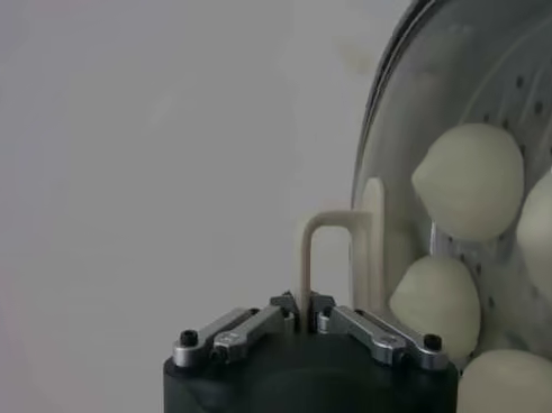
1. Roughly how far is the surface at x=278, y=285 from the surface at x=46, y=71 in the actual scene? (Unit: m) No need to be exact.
My estimate is 0.48 m.
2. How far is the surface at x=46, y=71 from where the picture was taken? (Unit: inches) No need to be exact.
The camera is 22 in from the surface at x=46, y=71.
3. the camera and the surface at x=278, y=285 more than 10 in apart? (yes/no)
yes
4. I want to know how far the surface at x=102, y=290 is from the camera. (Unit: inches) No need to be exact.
Approximately 21 in.
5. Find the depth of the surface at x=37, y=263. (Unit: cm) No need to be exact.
Approximately 54 cm.
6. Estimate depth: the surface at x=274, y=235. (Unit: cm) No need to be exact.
54 cm from the camera.
